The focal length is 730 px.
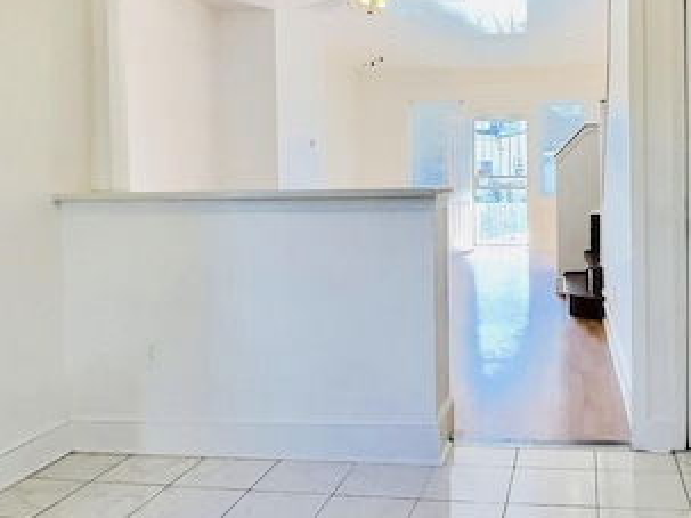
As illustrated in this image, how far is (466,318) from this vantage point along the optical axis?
5899mm

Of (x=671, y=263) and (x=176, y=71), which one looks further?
(x=176, y=71)

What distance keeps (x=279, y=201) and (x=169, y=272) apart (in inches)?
22.6

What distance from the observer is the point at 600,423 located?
10.8ft

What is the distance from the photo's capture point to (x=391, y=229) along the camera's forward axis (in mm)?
3006

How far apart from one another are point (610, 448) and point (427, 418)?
0.79 meters

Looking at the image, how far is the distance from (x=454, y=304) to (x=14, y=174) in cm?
425

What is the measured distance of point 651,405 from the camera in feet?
9.47

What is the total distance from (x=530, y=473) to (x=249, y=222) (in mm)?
1537

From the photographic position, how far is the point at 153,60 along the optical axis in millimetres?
5204

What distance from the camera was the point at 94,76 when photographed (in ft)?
11.4

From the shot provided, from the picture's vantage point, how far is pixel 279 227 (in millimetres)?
3152

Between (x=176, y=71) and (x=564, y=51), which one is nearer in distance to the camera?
(x=176, y=71)

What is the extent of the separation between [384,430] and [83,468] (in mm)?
1223

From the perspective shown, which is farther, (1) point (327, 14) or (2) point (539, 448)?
(1) point (327, 14)

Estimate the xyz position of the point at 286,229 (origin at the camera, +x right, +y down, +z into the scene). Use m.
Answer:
(-0.23, -0.13, 3.14)

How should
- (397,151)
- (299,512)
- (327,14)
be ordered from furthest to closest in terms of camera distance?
(397,151) > (327,14) > (299,512)

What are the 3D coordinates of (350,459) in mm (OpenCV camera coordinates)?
(39, 825, 3117)

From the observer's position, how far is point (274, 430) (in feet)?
10.5

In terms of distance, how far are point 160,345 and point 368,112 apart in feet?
25.9

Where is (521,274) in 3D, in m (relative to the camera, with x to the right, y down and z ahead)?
(2.04, 0.18, 8.20)

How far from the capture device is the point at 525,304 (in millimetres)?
6344

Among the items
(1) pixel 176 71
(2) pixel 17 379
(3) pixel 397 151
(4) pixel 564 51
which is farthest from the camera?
(3) pixel 397 151
